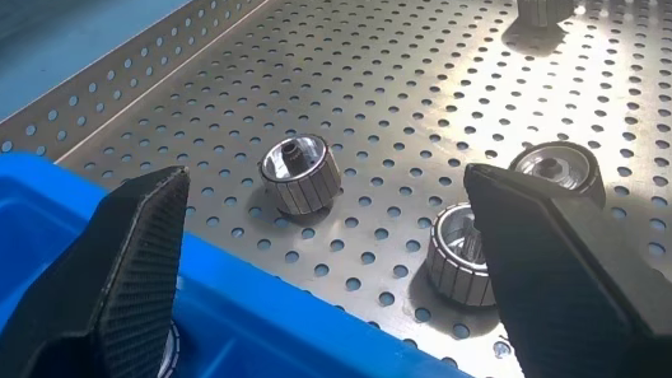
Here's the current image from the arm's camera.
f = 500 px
The breadth of the metal roller located at <299, 168> is about 3.5 cm.
